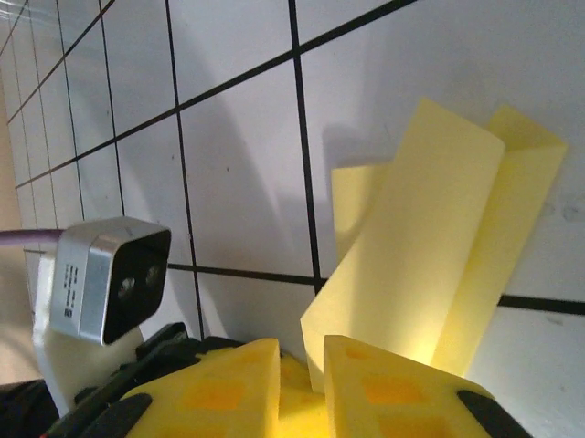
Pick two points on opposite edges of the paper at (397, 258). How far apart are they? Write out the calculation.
Real span ≈ 3.6 cm
Endpoints: (357, 236), (455, 290)
Span in the image = sqrt((455 - 357)^2 + (290 - 236)^2) = 112 px
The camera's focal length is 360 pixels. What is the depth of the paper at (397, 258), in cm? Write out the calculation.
Distance = focal length * real span / span in the image = 360 * 3.6 / 112 = 11.6 cm
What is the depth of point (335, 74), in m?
0.14
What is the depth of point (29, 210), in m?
0.52
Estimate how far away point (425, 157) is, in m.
0.11
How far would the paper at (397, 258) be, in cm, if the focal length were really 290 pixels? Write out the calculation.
Distance = focal length * real span / span in the image = 290 * 3.6 / 112 = 9.3 cm
